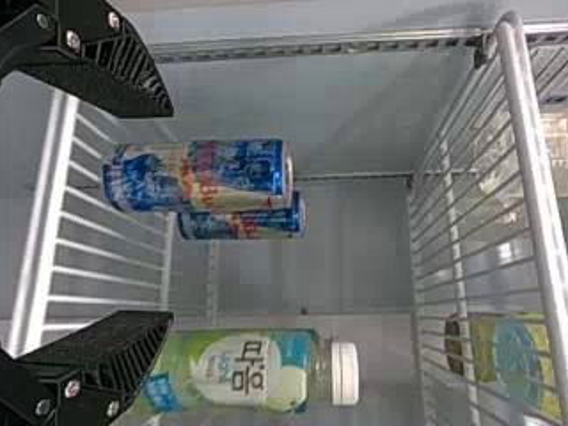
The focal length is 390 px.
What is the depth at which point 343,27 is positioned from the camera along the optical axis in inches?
10.47

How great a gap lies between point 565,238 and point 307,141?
0.41 meters

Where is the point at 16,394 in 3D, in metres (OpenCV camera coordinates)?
(-0.067, 0.046, 0.102)

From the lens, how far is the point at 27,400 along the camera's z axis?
10.1 centimetres

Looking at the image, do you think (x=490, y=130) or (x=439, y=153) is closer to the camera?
(x=490, y=130)

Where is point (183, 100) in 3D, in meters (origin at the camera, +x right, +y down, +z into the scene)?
(-0.090, -0.103, 0.356)

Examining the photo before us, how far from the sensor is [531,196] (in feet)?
0.64

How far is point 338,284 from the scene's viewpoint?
0.55m

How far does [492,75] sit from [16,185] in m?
0.63

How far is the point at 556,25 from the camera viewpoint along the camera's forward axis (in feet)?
0.82

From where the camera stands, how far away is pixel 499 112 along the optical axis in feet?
0.86

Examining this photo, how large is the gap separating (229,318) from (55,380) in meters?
0.44

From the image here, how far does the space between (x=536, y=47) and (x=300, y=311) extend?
41.4cm

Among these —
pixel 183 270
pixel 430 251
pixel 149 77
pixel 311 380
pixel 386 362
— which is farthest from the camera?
pixel 183 270

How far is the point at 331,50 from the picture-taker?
0.28 m

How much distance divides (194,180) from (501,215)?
210 millimetres

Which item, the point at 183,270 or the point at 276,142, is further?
the point at 183,270

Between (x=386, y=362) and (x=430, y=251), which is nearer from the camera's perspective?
(x=430, y=251)

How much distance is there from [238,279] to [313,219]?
0.14m

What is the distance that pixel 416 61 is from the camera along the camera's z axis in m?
0.29

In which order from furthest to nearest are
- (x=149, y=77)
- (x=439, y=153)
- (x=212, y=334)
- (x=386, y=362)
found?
(x=386, y=362) → (x=439, y=153) → (x=212, y=334) → (x=149, y=77)

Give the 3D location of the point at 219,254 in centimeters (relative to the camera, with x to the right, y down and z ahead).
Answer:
(-9.4, 6.1, 57.6)

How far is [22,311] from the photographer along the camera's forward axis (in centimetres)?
21.4
